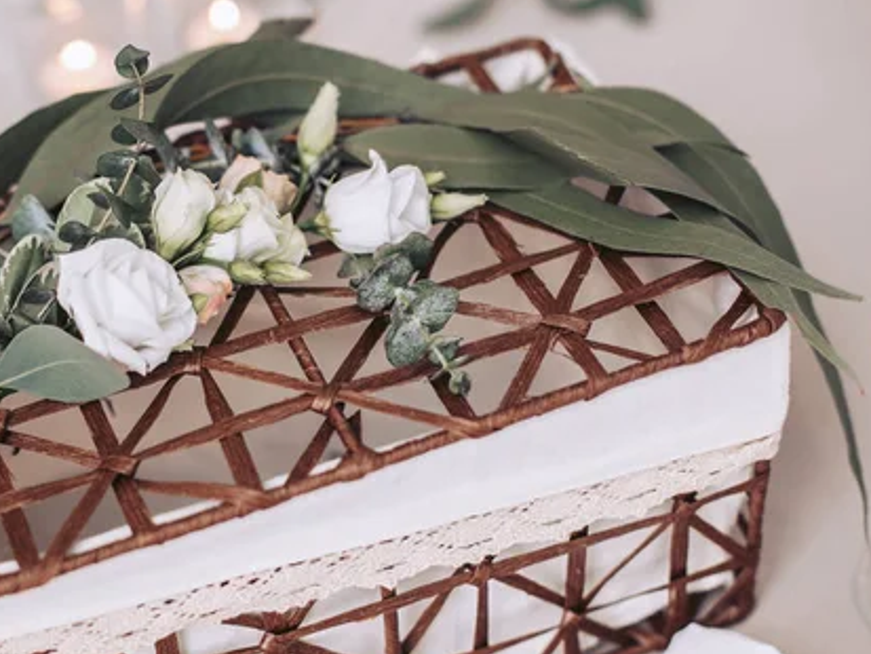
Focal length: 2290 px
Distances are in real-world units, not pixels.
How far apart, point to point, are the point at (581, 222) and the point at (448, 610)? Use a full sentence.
Going straight from the point at (581, 222) to the point at (448, 610) covers 14.8 centimetres.
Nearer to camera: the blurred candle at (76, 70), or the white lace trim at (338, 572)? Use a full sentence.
Of the white lace trim at (338, 572) and the blurred candle at (76, 70), the one nearer the lens is the white lace trim.
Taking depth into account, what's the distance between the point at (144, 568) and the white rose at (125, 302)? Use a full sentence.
The distance separating the point at (144, 568) and the white rose at (125, 302) is roughly 8.8 centimetres.
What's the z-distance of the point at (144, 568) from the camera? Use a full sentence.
The point at (144, 568) is at a depth of 75.5 centimetres.
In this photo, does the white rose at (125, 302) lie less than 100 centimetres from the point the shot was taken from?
yep
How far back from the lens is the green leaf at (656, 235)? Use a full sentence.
The distance between the lens and the green leaf at (656, 235) is 80.9 centimetres.
